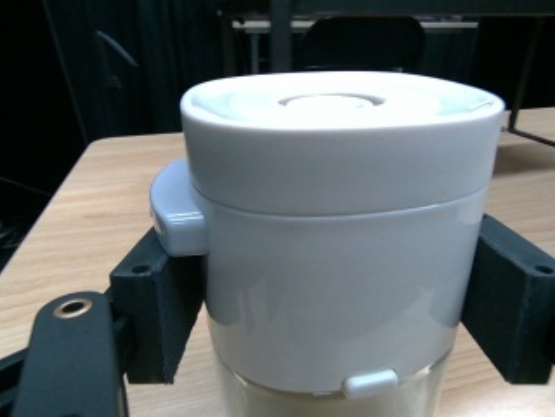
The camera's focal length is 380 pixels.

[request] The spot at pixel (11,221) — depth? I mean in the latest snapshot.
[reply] Estimated at 1.30 m.
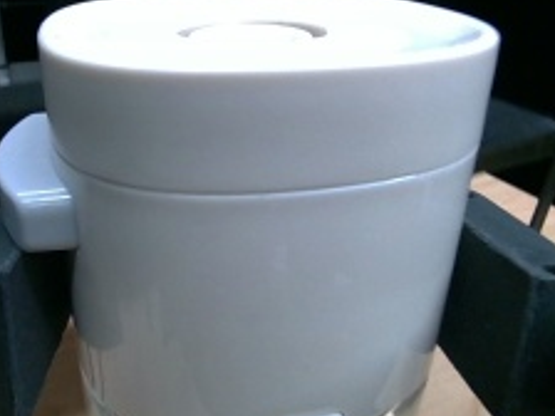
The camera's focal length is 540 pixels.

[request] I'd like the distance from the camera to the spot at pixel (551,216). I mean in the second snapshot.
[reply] Roughly 0.61 m from the viewpoint.
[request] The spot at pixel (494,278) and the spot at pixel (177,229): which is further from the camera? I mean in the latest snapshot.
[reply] That's the spot at pixel (494,278).
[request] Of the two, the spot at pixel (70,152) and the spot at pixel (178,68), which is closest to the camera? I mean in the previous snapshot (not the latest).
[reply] The spot at pixel (70,152), by the look of it.
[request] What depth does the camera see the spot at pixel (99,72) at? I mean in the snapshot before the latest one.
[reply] It's roughly 1.35 m from the lens.
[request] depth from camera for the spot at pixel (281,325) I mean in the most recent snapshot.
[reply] 0.07 m from the camera.
